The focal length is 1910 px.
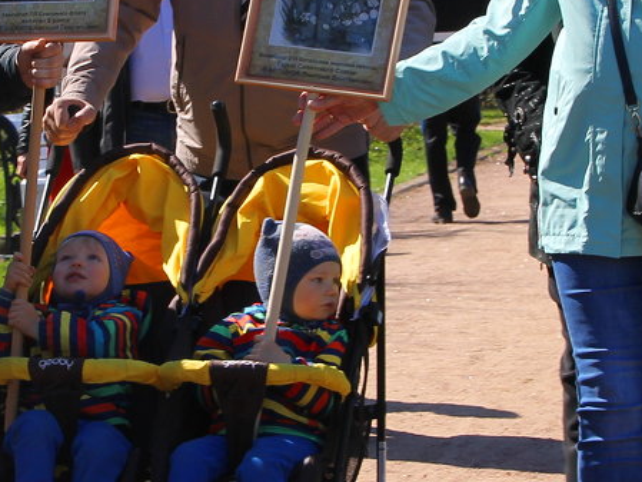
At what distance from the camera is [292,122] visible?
5.47 m

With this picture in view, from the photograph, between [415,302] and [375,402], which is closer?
[375,402]

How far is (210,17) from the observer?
5.40 metres

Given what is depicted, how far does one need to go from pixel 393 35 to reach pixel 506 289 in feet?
20.4

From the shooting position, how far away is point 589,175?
14.3 feet

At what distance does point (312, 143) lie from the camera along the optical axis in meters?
5.28

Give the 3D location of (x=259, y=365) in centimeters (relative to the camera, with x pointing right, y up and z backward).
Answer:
(-15, -29, -452)

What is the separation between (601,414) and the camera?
430 cm

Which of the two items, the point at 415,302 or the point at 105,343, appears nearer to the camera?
the point at 105,343

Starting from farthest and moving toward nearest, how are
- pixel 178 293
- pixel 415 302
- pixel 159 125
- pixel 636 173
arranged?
1. pixel 415 302
2. pixel 159 125
3. pixel 178 293
4. pixel 636 173

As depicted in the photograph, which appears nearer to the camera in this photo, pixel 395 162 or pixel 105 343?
pixel 105 343

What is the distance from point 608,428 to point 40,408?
4.59ft

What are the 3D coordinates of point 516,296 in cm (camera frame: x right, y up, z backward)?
(106, -30, -1048)

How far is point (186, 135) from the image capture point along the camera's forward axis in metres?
5.64

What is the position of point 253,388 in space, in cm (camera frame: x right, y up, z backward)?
(-16, -35, -452)

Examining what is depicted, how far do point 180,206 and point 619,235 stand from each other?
1408mm

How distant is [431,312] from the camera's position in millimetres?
10044

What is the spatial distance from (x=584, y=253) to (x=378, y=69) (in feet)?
2.28

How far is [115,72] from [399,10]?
3.19ft

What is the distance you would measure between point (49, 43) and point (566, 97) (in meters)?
1.31

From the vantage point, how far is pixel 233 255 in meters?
5.05

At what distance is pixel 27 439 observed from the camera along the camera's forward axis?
4.60 m

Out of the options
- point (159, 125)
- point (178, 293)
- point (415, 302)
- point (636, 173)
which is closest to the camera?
point (636, 173)
